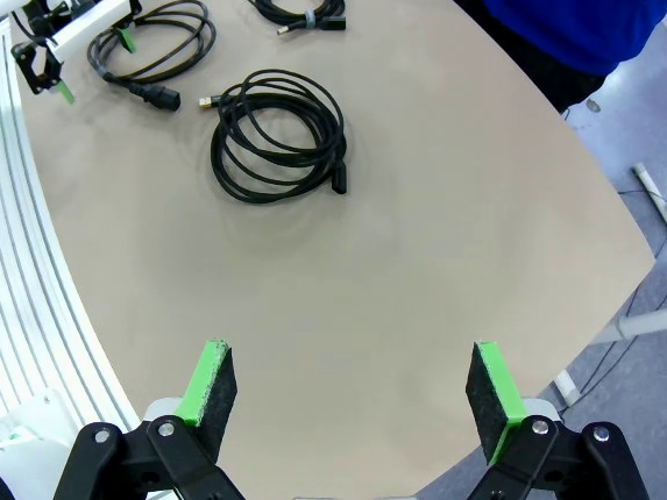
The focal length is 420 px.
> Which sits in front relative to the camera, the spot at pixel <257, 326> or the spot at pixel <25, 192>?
spot at pixel <257, 326>
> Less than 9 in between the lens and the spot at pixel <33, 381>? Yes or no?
No
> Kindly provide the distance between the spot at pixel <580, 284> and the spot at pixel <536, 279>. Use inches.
2.4
